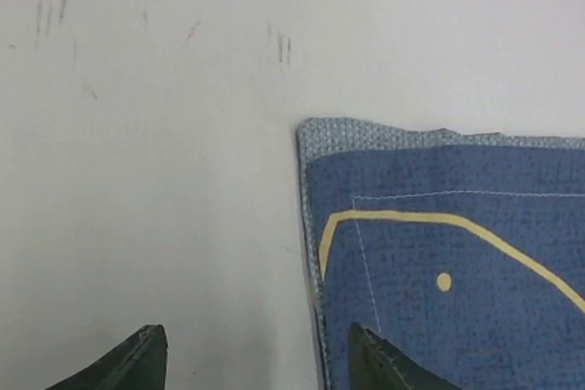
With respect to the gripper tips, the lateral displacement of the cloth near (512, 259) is 9.9 cm to the right.
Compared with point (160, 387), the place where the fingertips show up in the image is higher.
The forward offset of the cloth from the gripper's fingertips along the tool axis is 5.4 cm.
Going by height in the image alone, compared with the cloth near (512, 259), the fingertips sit lower.
